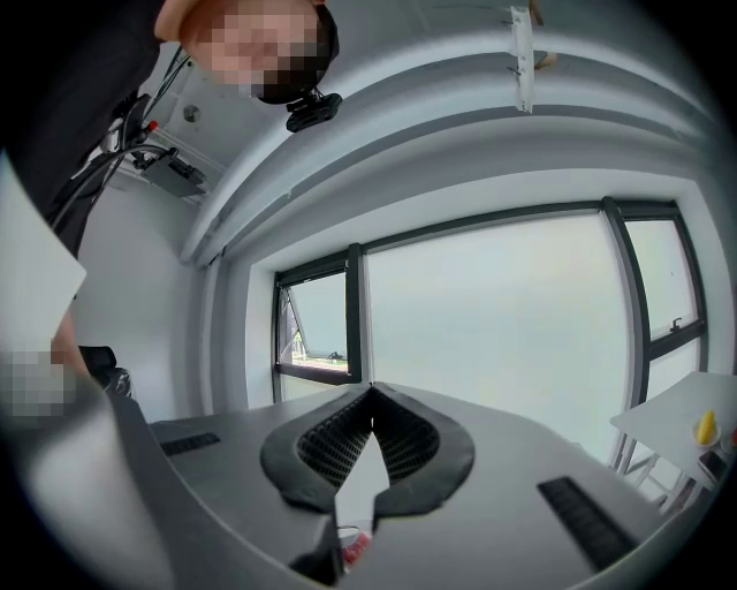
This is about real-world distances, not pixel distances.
Quick check: how far is the spot at column 457, row 290 from the spot at column 252, row 196?
About 128.8 centimetres
If I drew a straight line from the spot at column 243, row 369 to the spot at column 225, row 395, how long would it be?
About 71.8 centimetres
Which one is more distant from the lens: the spot at column 251, row 168 or the spot at column 319, row 199?
The spot at column 319, row 199
